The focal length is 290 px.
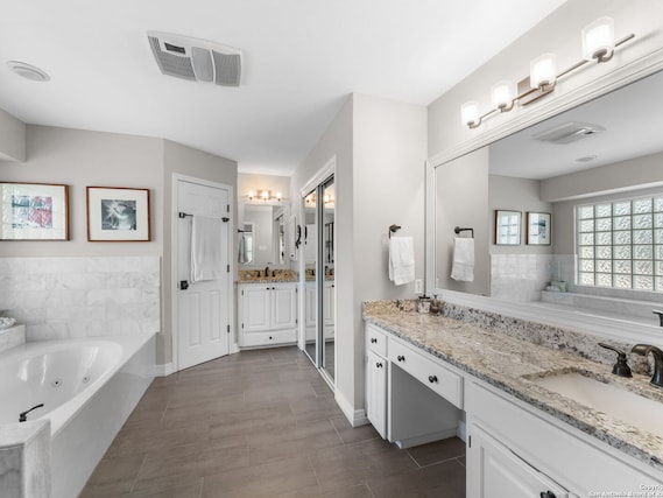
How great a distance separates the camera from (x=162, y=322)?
2944 mm

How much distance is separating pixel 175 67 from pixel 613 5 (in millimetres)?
2227

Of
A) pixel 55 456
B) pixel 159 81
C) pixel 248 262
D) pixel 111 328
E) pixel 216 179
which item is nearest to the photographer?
pixel 55 456

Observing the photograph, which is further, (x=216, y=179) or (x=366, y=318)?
(x=216, y=179)

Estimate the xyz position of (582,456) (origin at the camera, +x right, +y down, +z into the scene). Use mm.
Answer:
(720, 600, 878)

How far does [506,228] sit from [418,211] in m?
0.68

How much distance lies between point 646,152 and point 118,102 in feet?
10.5

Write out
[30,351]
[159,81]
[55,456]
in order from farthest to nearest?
[30,351] > [159,81] > [55,456]

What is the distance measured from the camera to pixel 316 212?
3.34m

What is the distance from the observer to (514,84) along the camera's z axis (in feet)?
5.53

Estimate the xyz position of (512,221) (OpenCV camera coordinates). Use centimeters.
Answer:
(102, -16, 171)

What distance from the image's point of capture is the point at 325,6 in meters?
1.41

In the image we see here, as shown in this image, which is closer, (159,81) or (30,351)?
(159,81)

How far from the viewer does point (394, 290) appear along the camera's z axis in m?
2.27

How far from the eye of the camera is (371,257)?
2.19 metres

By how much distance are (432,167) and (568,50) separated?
960mm

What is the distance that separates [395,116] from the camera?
2.26m

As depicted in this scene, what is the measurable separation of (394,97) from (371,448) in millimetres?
2504

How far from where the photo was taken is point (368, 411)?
7.03ft

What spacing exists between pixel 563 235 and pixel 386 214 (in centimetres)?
105

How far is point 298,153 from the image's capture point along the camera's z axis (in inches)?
137

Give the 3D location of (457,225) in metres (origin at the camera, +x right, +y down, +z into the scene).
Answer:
(0.89, -0.17, 2.13)

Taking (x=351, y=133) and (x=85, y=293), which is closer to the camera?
(x=351, y=133)
